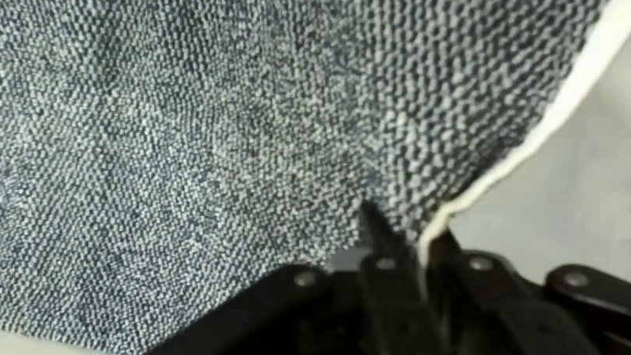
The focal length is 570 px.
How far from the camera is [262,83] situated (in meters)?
0.230

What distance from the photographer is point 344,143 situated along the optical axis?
0.222 metres

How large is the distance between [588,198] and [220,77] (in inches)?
6.93

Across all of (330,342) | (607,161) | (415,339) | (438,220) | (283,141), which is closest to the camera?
(415,339)

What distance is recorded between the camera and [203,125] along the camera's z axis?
24.2cm

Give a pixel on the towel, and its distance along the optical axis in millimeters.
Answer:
[111, 126], 247 millimeters

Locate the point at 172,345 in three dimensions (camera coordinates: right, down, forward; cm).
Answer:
(-2.5, 2.9, 9.8)

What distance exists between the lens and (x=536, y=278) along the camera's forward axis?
11.30 inches

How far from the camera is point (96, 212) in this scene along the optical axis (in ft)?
0.852

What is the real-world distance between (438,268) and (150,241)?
0.161 meters

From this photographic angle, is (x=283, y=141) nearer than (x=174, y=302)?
Yes

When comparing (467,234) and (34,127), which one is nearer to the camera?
(34,127)

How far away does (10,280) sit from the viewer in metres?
0.274

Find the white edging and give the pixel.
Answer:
(600, 47)

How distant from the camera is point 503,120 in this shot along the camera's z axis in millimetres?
151

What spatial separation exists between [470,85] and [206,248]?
5.81 inches

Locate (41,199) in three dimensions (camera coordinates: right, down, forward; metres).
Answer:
(-0.126, 0.010, 0.261)

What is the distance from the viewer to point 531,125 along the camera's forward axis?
0.493 ft

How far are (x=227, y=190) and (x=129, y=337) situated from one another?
0.092 metres
